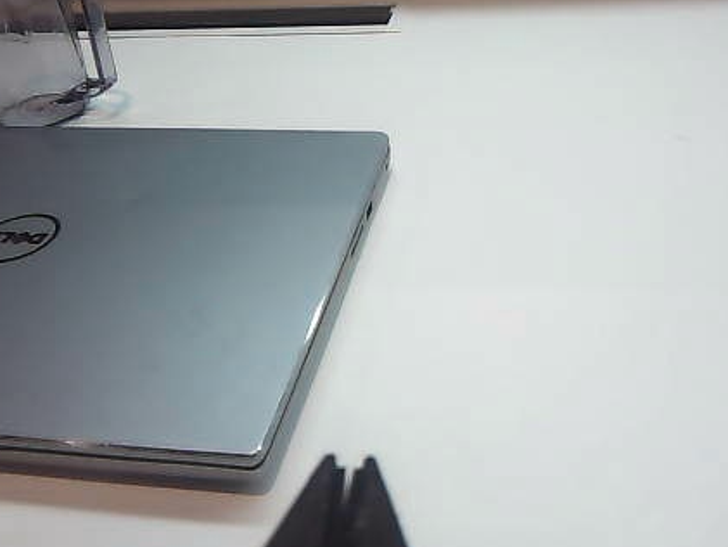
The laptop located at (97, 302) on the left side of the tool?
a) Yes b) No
a
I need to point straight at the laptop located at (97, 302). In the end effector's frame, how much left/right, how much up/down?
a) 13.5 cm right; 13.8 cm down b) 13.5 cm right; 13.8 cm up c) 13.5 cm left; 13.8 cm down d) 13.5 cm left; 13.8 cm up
c
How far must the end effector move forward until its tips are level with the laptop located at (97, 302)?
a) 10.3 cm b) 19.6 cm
b
